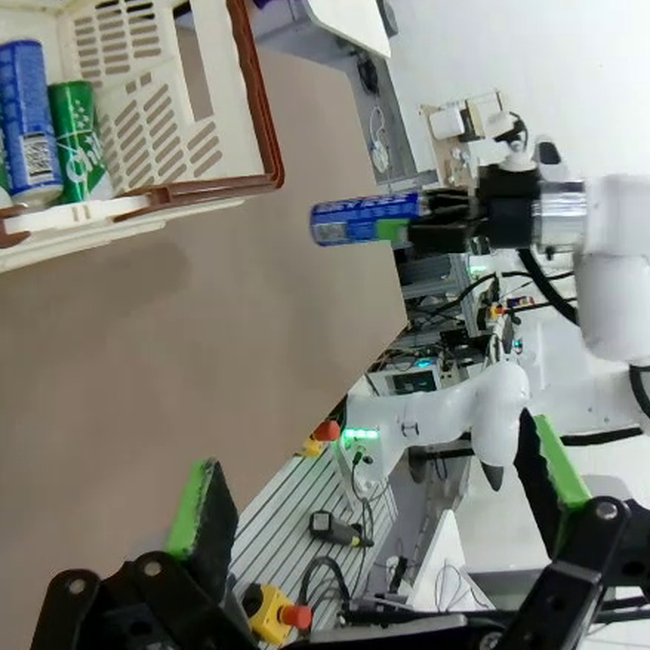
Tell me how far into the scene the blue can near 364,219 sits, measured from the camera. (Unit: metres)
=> The distance between the lens and the blue can near 364,219 is 0.585 metres.
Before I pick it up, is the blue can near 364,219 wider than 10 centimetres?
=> no
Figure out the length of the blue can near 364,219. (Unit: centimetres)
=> The true length of the blue can near 364,219, not its pixel size, is 12.6 centimetres.
